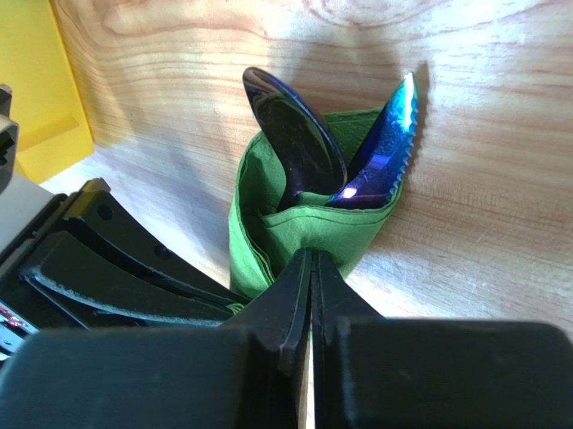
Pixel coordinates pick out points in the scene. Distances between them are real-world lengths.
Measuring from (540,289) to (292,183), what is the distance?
78 millimetres

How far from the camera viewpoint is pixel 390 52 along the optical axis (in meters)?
0.089

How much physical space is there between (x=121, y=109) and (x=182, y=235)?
0.093m

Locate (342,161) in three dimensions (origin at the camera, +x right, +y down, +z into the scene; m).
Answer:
(0.016, -0.015, 0.111)

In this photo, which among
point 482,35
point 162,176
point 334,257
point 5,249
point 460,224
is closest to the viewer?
point 482,35

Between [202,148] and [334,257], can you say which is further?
[202,148]

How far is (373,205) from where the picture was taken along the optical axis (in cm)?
11.2

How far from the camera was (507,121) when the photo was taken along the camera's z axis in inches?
3.08

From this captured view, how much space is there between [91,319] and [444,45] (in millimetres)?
173

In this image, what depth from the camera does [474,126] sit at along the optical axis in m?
0.084

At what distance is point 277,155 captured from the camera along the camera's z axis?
127mm

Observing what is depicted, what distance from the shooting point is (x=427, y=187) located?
0.103m

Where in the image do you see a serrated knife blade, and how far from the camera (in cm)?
(380, 152), 10.2 cm

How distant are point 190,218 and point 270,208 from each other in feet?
0.372

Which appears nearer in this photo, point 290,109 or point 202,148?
point 290,109

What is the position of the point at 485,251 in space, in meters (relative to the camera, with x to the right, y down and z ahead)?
(0.054, 0.010, 0.100)

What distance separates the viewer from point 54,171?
273 mm

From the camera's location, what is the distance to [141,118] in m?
0.211
